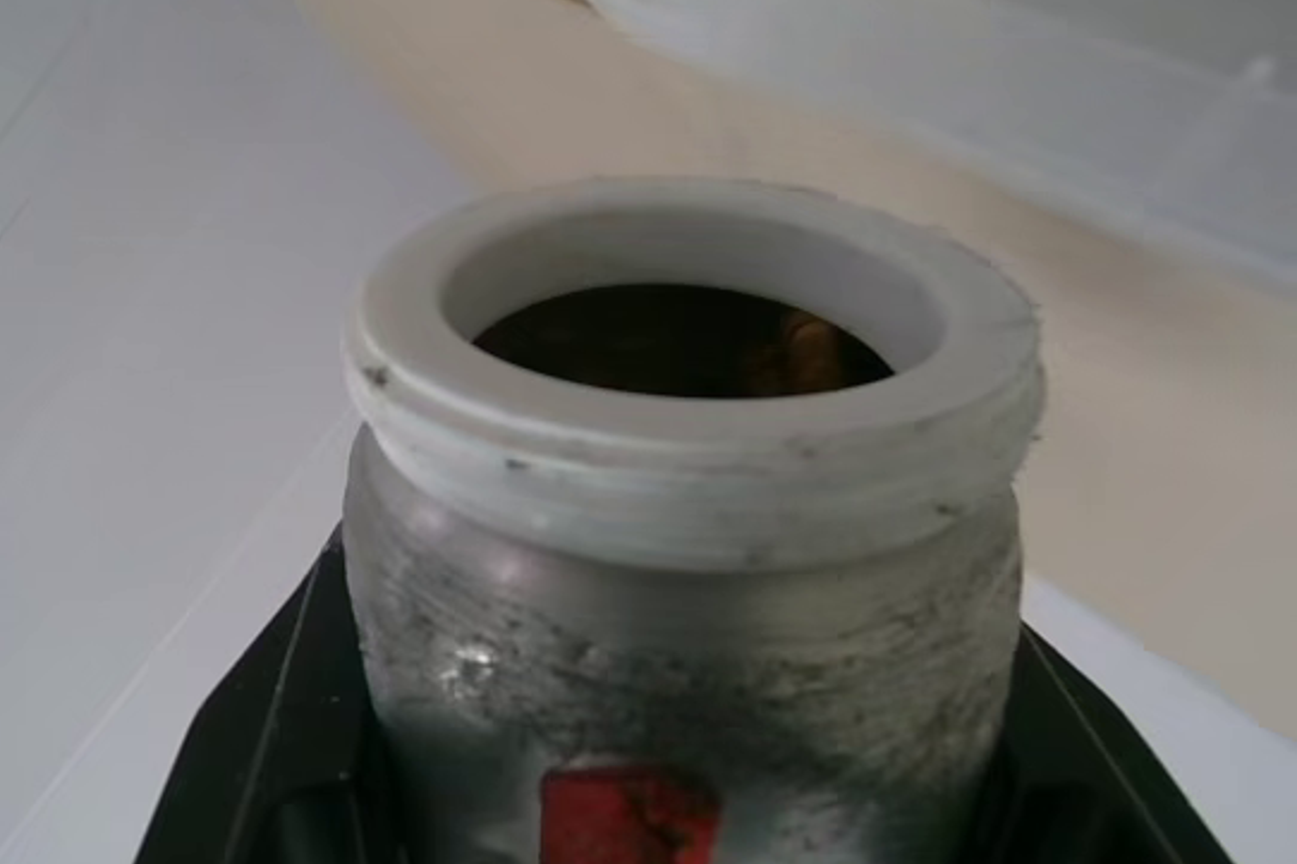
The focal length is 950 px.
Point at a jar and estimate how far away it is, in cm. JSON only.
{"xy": [757, 597], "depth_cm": 5.2}
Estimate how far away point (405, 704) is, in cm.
6.1
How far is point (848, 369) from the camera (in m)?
0.067
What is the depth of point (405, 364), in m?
0.054
